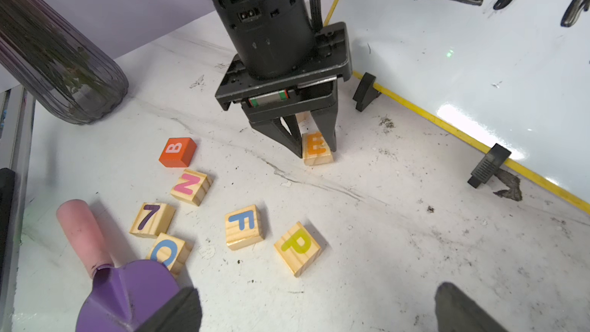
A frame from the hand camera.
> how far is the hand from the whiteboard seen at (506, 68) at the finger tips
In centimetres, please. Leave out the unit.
23.3
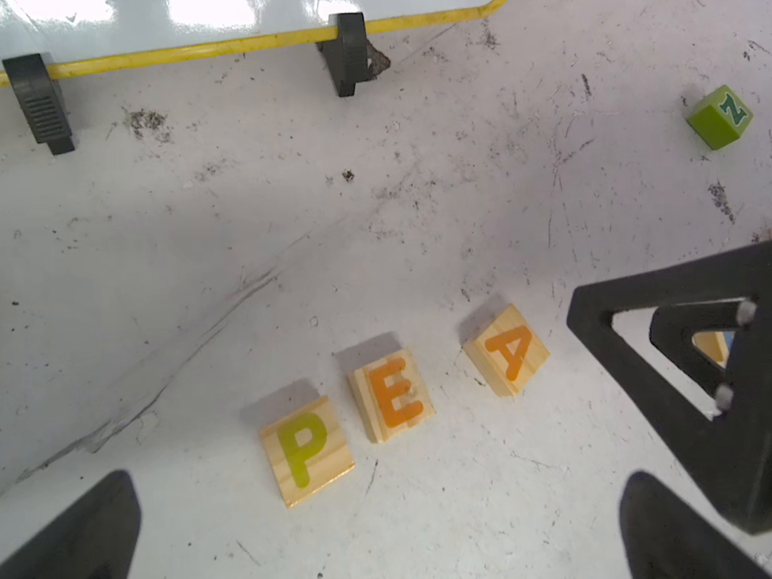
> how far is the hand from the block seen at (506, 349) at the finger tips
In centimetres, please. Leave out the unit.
14.8
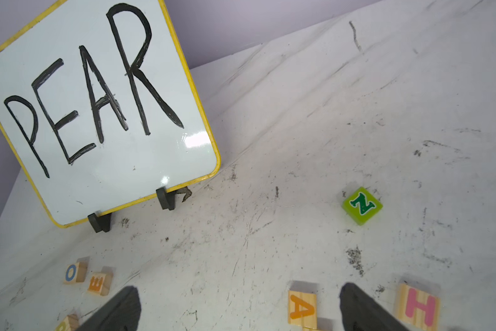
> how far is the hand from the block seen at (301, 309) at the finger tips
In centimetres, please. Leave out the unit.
16.8
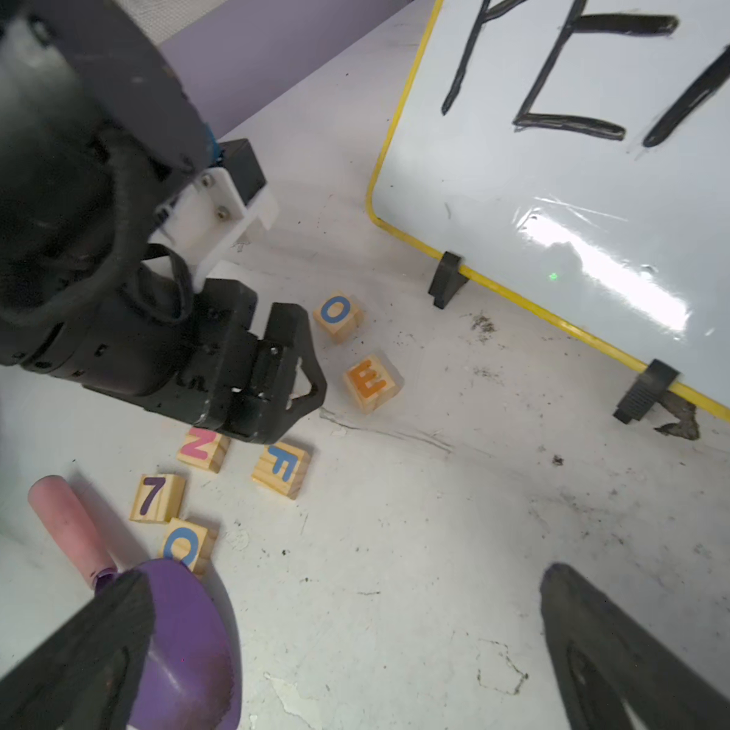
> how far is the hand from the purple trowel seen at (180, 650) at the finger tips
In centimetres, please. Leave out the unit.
19.5
